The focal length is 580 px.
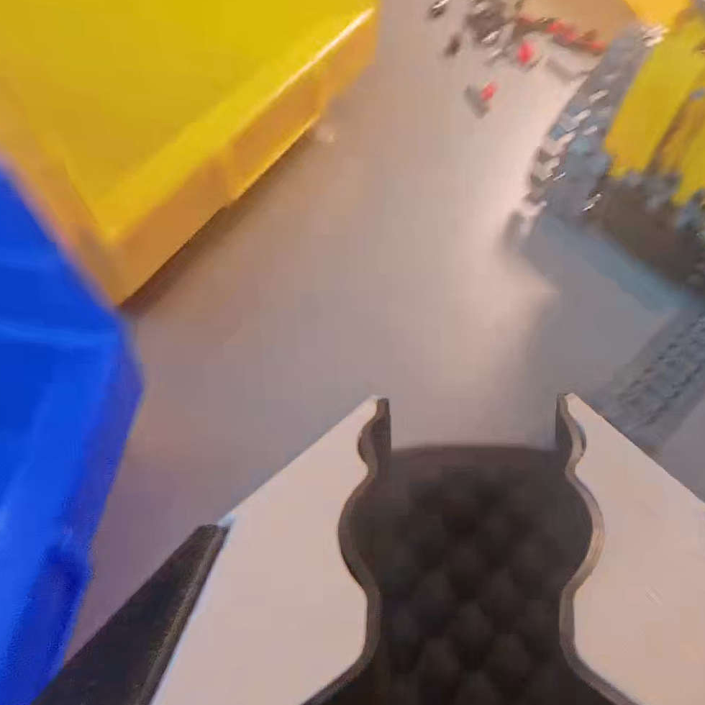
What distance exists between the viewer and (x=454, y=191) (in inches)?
13.26

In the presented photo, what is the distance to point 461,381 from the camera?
0.258 m

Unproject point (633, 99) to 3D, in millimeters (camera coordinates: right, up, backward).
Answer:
(130, 113, -267)

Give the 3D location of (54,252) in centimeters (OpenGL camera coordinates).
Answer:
(-7.1, 2.2, -17.5)

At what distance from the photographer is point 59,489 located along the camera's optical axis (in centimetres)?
16.4

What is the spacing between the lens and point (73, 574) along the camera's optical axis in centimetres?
16.7

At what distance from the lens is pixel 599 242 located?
324mm

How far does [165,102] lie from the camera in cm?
34.9

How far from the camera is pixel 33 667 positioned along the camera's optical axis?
5.91 inches

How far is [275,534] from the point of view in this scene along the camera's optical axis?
0.304 ft

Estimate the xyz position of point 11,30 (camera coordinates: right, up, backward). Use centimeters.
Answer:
(-15.6, 15.0, -36.8)

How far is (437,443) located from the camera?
228 millimetres

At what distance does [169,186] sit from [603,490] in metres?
0.195
